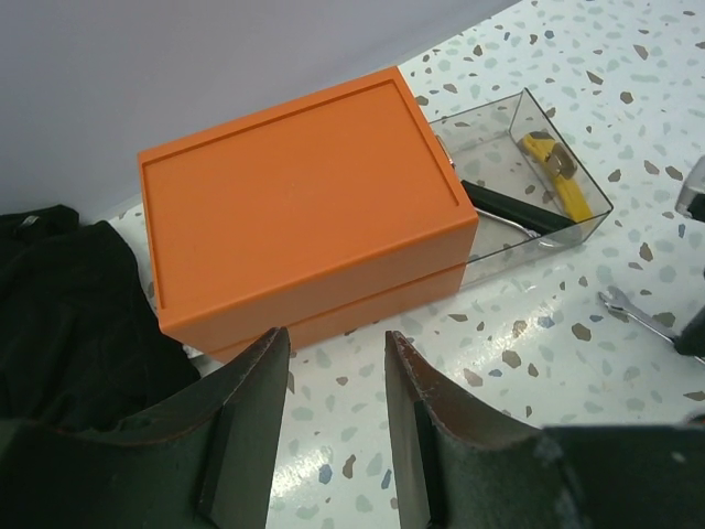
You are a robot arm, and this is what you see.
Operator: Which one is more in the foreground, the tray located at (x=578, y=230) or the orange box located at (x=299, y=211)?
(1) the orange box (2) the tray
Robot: (1) the orange box
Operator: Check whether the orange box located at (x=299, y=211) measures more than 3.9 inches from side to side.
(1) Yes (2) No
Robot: (1) Yes
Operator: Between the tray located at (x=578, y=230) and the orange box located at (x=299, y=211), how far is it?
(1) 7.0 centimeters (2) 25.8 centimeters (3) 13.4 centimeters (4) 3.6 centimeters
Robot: (2) 25.8 centimeters
